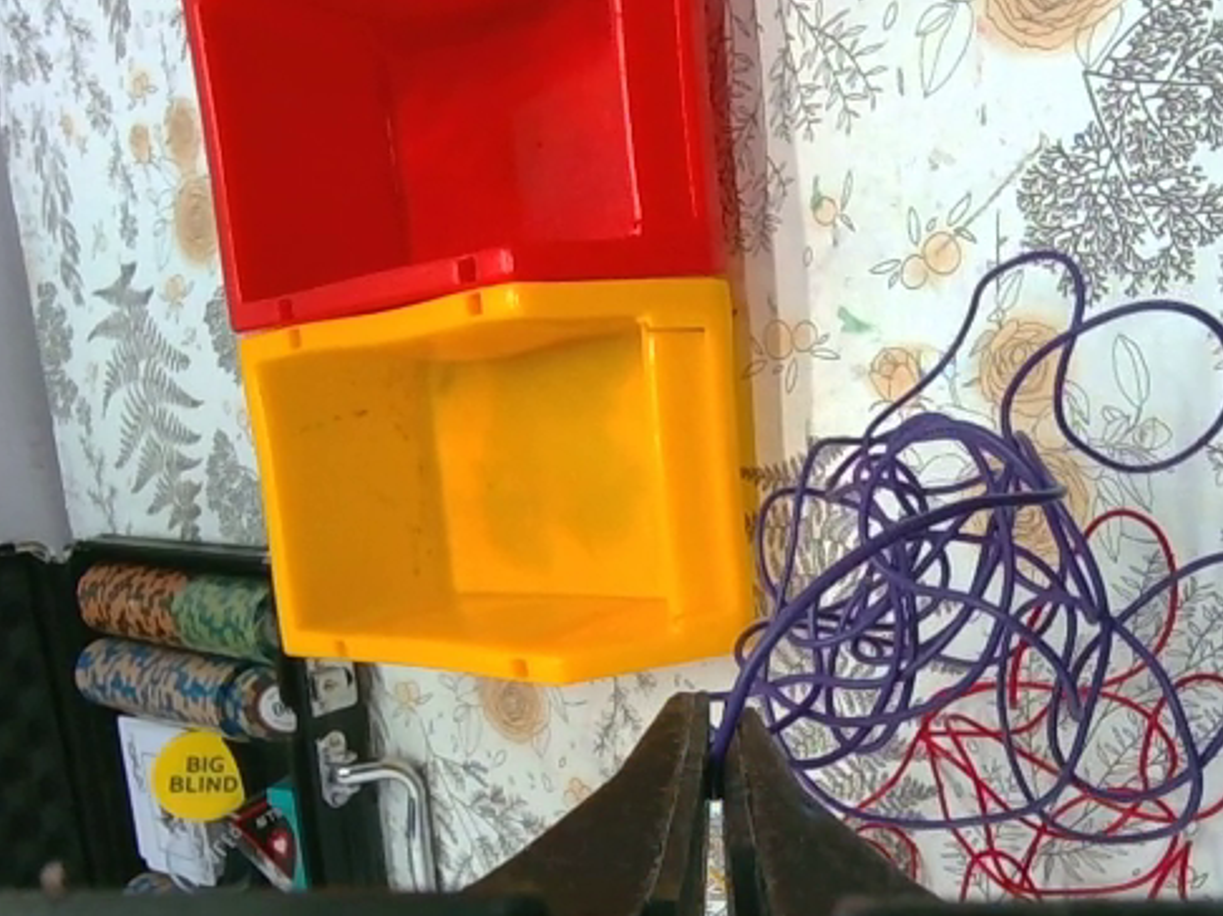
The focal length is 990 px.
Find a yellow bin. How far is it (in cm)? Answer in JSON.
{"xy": [502, 464], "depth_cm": 40.3}
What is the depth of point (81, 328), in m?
0.56
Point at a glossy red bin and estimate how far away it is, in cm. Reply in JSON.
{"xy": [418, 144], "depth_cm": 39.3}
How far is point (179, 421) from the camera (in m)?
0.52
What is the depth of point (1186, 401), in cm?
27.0
